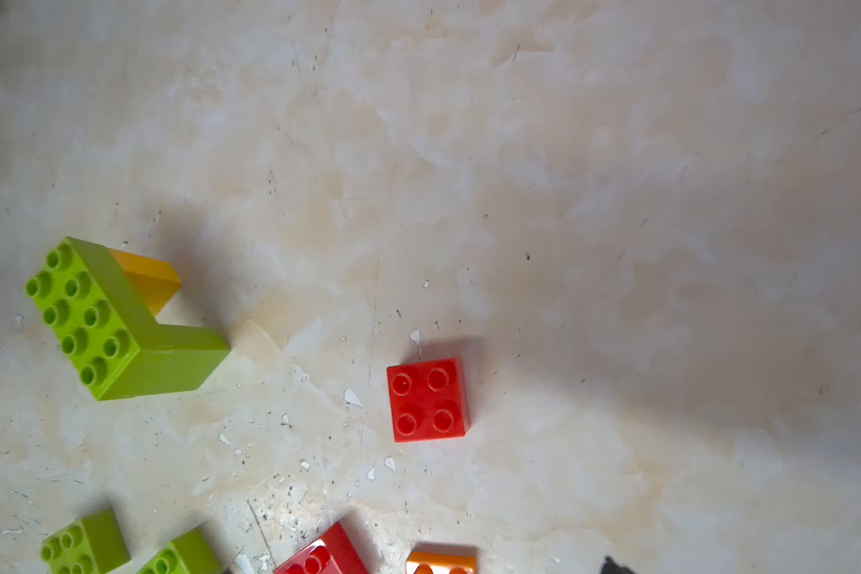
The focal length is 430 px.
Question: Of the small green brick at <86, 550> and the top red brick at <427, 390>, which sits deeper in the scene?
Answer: The small green brick

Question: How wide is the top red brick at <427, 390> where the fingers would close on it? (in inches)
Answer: 1.3in

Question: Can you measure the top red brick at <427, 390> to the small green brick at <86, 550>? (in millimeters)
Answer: 208mm

